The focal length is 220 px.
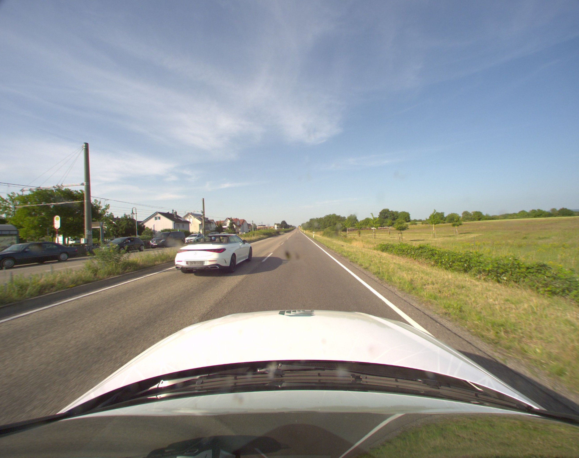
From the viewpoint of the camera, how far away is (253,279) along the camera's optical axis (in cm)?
670

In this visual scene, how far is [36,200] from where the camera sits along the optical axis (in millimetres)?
28474

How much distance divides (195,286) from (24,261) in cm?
1490

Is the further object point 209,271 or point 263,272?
point 263,272

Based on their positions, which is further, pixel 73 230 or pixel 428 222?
pixel 428 222

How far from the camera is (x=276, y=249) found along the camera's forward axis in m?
17.5

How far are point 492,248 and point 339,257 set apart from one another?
44.5ft

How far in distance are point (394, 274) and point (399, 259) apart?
14.9ft

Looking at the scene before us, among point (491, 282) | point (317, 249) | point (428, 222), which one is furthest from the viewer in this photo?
point (428, 222)

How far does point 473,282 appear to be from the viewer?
6.29m

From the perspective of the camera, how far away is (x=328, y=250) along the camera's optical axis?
15559mm

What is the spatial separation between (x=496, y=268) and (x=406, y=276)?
11.1 ft

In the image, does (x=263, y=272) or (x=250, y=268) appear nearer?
(x=263, y=272)

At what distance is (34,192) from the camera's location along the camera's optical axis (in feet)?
92.9

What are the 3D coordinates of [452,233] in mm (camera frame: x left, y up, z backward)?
(-37203, -1340, -50622)

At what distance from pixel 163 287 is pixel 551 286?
34.7ft

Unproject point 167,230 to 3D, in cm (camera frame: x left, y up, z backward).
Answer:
(3827, -97, -6580)

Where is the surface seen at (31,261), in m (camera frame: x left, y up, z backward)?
(15.78, -2.01, -13.04)

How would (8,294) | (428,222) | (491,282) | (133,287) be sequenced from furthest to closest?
(428,222) → (491,282) → (133,287) → (8,294)

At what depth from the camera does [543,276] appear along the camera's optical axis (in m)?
6.03

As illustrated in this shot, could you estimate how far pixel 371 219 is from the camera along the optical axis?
4336 centimetres

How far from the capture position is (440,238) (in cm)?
3937

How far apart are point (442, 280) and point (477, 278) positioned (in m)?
3.03
